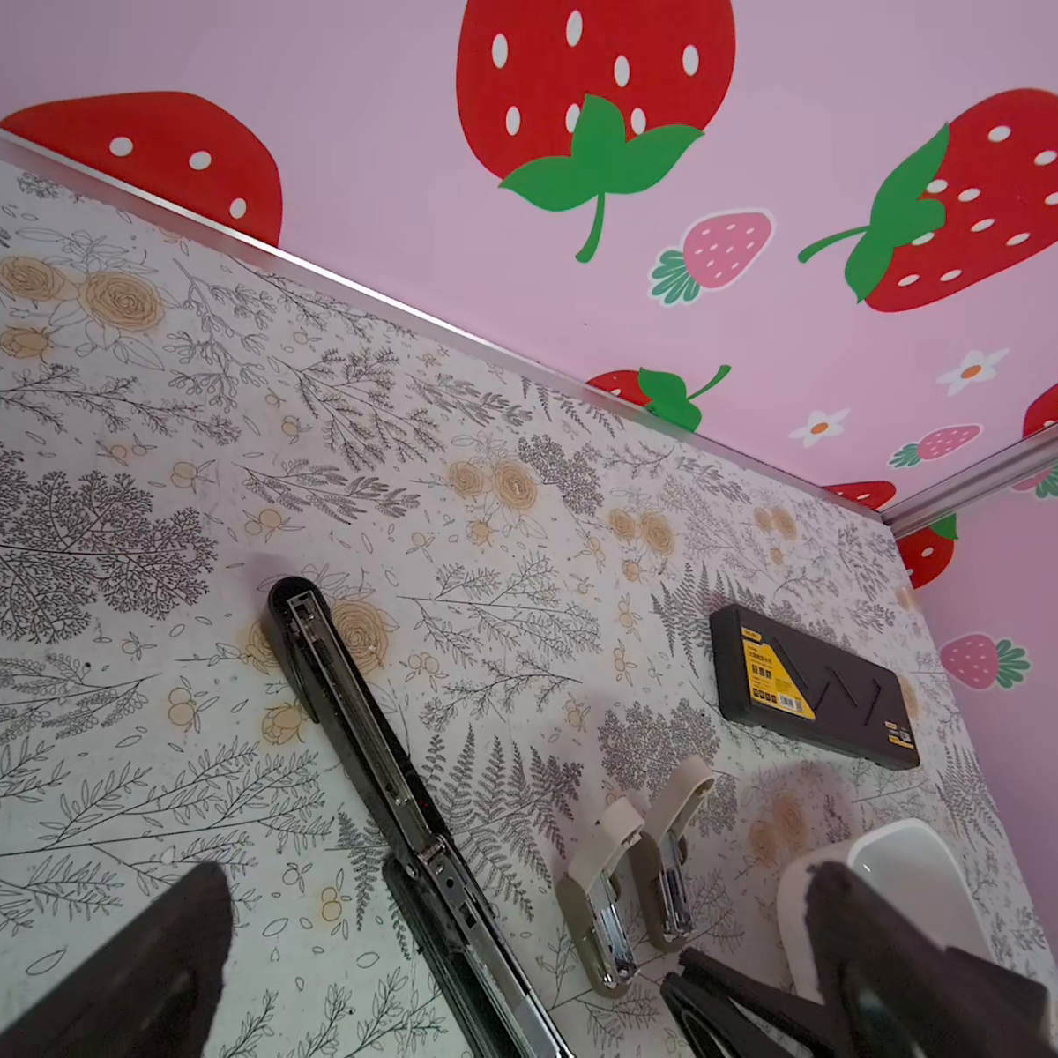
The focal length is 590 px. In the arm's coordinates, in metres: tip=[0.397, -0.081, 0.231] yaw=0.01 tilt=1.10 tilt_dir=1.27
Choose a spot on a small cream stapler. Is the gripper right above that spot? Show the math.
Small cream stapler: pixel (586, 890)
Where the gripper would land: (252, 931)
Offset right in the picture ≈ 0.163 m
Offset up in the picture ≈ 0.016 m
Picture right, in the arm's axes = (cos(yaw), sin(yaw)) = (cos(0.01), sin(0.01)) = (1.000, 0.010)
Picture up, in the arm's axes = (-sin(yaw), cos(yaw)) = (-0.010, 1.000)
Move = offset right · picture right + offset up · picture up = 0.163 · (1.000, 0.010) + 0.016 · (-0.010, 1.000) = (0.163, 0.018) m
New position = tip + move = (0.397, -0.081) + (0.163, 0.018) = (0.560, -0.063) m
Length of the move = √(0.163² + 0.018²) = 0.164 m
Lined up (within 0.02 m)? 0.164 ≥ 0.02, so no
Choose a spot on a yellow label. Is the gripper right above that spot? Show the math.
Yellow label: pixel (774, 689)
Where the gripper would land: (252, 931)
Offset right in the picture ≈ 0.363 m
Offset up in the picture ≈ 0.155 m
Picture right, in the arm's axes = (cos(yaw), sin(yaw)) = (cos(0.01), sin(0.01)) = (1.000, 0.010)
Picture up, in the arm's axes = (-sin(yaw), cos(yaw)) = (-0.010, 1.000)
Move = offset right · picture right + offset up · picture up = 0.363 · (1.000, 0.010) + 0.155 · (-0.010, 1.000) = (0.361, 0.159) m
New position = tip + move = (0.397, -0.081) + (0.361, 0.159) = (0.758, 0.078) m
Length of the move = √(0.361² + 0.159²) = 0.394 m
Lined up (within 0.02 m)? 0.394 ≥ 0.02, so no
